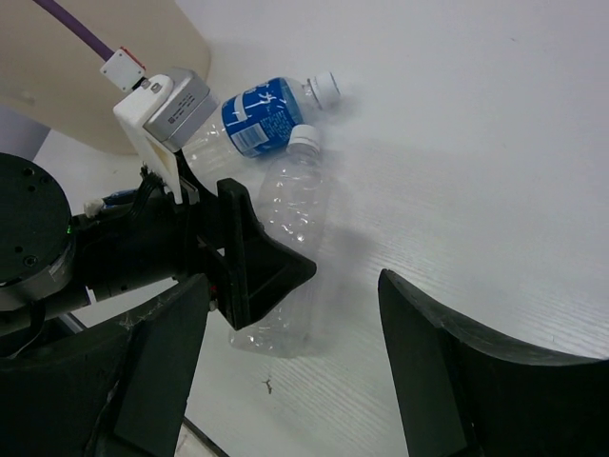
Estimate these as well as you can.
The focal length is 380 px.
Looking down the gripper's axis, the fingertips are behind the cap @ (324, 86) by 259 millimetres.
For the fingers to line up with the cap @ (324, 86), the hand should shift 25 millimetres to the right.
The estimated depth of the bottle @ (252, 124) from the camera is 369 millimetres.
In this image, the bottle @ (252, 124) sits on the gripper's left.
